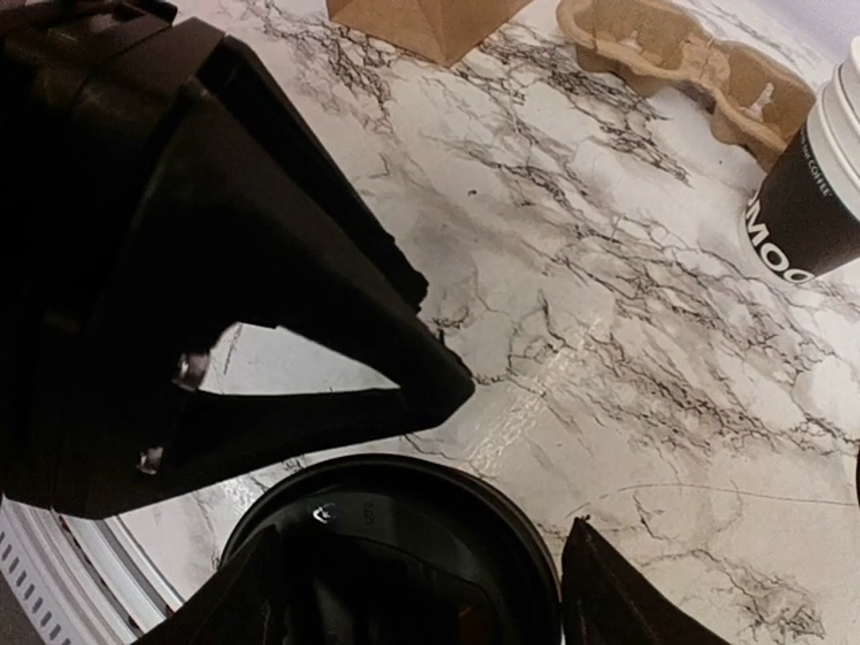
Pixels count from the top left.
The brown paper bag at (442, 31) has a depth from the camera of 0.263 metres.
